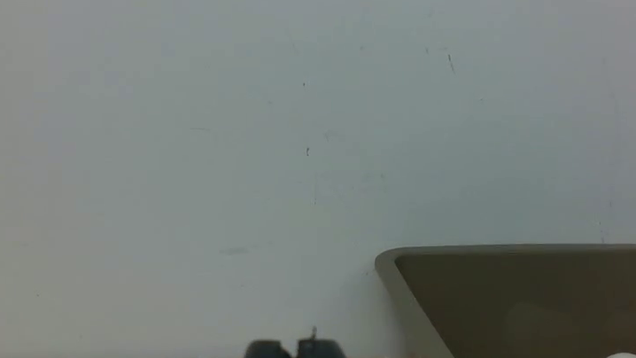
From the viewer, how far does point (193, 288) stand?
1.975 feet

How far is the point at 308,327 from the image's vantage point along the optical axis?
623mm

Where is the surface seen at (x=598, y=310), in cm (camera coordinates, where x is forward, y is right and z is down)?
(62.2, 21.4, 10.1)

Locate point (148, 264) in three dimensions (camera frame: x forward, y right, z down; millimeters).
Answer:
(592, -127, 64)

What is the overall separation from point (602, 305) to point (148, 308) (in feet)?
1.138

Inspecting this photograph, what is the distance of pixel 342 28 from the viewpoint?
0.561 m

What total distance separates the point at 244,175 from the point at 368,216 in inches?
3.90

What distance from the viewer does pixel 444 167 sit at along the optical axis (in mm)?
601

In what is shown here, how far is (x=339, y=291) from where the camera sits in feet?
2.027

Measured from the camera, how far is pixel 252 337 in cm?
62.0

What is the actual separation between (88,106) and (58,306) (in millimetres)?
156

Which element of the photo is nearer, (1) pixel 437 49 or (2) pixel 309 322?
(1) pixel 437 49

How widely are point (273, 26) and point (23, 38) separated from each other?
0.554ft

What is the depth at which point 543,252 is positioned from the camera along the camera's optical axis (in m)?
0.609

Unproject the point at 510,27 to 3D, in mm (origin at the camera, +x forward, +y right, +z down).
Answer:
(578, 136, -107)

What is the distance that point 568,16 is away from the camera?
581mm

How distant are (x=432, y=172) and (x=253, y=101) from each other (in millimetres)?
144

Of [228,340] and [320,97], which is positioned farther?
[228,340]

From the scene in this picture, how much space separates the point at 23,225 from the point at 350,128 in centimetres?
24.8

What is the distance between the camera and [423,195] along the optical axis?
23.83 inches

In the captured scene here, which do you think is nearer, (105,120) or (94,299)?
(105,120)
